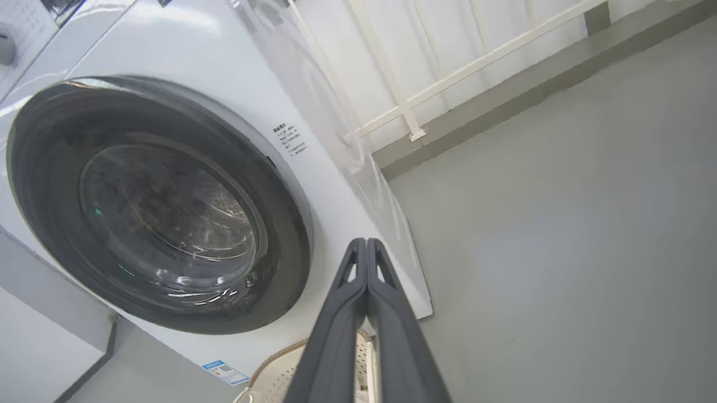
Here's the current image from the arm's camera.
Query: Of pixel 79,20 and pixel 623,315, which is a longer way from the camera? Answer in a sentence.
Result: I think pixel 623,315.
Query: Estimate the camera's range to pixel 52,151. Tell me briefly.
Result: Somewhere near 36.1 cm.
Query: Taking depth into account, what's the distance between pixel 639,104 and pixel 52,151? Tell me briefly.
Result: roughly 126.2 cm
